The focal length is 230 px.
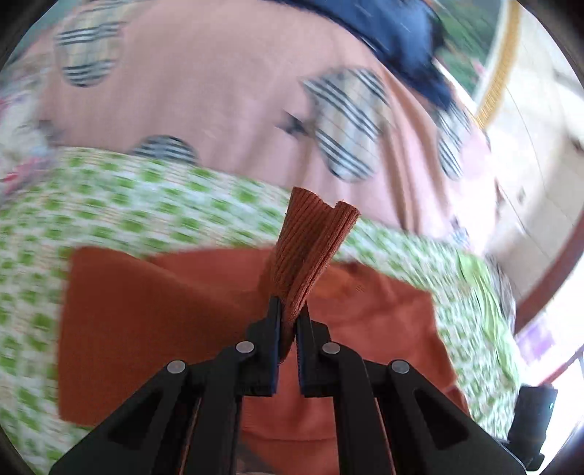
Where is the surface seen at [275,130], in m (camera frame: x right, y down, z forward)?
(-0.018, -0.172, 0.309)

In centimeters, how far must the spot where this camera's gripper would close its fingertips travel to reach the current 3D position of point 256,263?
18.7

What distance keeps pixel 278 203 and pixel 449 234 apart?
0.577 m

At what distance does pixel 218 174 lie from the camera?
0.353 m

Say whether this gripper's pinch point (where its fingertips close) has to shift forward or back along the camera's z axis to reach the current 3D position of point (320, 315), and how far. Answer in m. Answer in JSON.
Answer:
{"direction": "forward", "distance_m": 0.182}

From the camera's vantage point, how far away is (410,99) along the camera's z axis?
0.323 metres

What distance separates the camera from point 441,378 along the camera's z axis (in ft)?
0.889

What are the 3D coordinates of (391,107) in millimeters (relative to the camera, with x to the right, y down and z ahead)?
(192, -255, 327)

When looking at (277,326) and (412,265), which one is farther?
(412,265)

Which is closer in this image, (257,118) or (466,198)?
(257,118)

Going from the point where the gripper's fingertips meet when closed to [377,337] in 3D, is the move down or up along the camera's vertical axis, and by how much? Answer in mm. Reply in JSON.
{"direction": "down", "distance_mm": 112}

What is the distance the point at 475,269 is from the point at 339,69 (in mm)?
783

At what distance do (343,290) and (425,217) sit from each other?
1.154 feet

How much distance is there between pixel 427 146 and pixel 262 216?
396mm

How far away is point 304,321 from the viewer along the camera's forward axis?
3.87 inches

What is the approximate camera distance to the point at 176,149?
31.4cm

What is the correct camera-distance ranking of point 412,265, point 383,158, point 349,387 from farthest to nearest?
1. point 412,265
2. point 383,158
3. point 349,387

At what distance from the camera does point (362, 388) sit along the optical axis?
56mm

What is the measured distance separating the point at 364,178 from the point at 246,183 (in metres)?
0.224

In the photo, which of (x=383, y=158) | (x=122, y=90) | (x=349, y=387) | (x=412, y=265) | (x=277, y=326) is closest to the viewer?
(x=349, y=387)

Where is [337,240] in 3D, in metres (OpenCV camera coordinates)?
(0.023, -0.002, 0.101)

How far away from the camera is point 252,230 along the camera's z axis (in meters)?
0.360

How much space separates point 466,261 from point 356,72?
27.74 inches

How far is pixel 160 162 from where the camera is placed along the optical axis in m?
0.317

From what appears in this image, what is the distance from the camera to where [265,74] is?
0.245 m

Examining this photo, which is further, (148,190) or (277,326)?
(148,190)

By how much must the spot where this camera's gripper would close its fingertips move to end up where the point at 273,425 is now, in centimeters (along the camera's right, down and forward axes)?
(-1.3, 13.7, 3.4)
